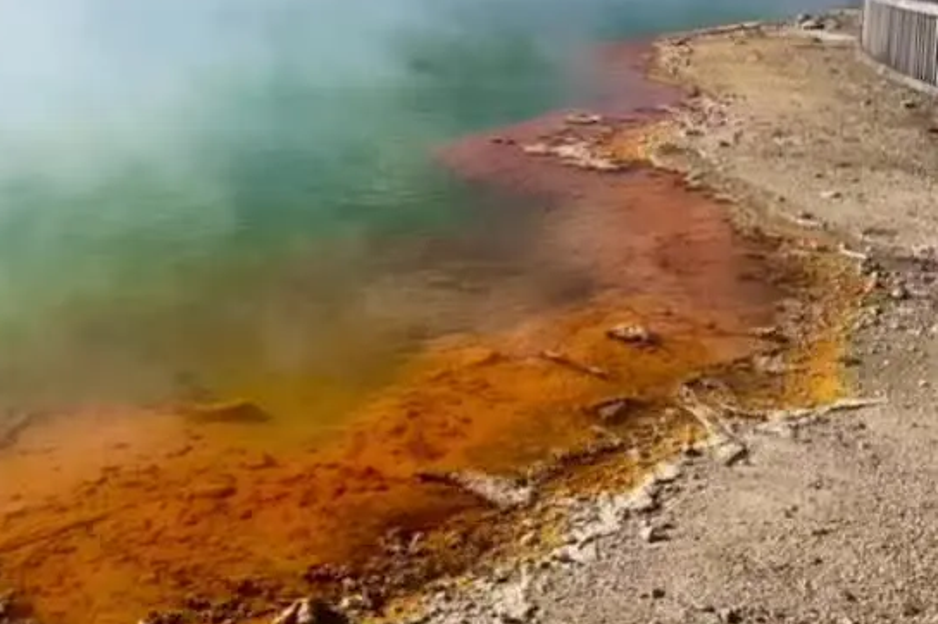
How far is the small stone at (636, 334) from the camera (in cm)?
815.2
